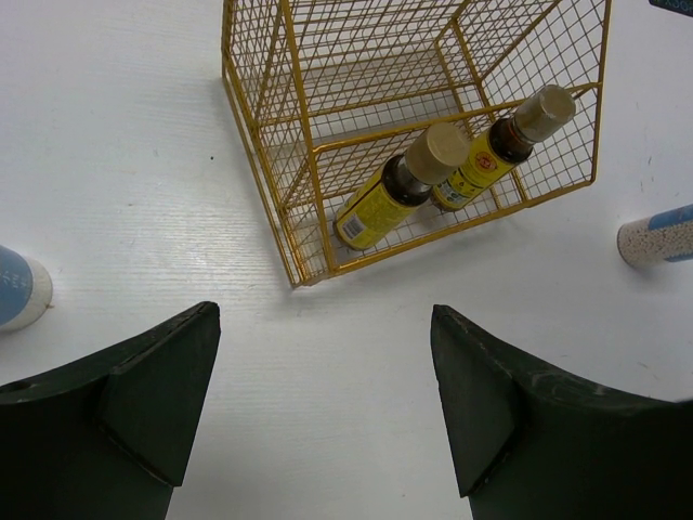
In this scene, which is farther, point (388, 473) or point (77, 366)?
point (388, 473)

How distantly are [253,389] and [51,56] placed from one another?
33.5 cm

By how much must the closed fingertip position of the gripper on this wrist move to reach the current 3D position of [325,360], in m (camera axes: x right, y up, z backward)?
(-0.006, -0.070, -0.237)

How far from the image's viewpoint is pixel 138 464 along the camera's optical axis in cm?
9.1

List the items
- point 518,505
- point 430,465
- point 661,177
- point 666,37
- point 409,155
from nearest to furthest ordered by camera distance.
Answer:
point 518,505
point 409,155
point 430,465
point 661,177
point 666,37

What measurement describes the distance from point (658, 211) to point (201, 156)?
0.572 m

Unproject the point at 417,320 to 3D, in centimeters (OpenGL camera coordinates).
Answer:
(7.8, -5.5, -42.1)

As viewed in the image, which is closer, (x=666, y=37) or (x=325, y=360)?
(x=325, y=360)

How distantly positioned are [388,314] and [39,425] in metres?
0.364

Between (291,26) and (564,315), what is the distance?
420 millimetres

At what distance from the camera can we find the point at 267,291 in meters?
0.382

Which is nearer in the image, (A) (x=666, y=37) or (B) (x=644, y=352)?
(B) (x=644, y=352)

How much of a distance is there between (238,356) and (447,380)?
27.2cm

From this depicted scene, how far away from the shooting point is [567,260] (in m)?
0.492

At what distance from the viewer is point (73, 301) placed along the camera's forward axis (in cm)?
33.4

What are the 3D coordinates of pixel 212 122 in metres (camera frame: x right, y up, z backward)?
(-0.117, 0.131, -0.394)

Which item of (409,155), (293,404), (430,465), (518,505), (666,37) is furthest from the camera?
(666,37)

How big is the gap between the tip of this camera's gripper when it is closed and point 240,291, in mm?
239

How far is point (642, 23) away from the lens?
0.614 metres

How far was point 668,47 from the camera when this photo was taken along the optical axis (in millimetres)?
622

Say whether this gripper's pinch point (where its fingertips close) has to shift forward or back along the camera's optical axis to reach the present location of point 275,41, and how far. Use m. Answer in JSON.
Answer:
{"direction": "forward", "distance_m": 0.110}

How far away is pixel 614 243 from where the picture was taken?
1.703 feet

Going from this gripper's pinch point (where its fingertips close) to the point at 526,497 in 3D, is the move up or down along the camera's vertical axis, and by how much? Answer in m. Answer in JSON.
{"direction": "down", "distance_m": 0.025}

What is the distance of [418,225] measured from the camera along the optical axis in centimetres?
43.7

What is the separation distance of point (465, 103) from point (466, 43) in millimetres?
63

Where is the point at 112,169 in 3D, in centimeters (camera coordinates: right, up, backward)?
(-19.3, 8.1, -36.1)

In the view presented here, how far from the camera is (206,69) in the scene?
40.2 cm
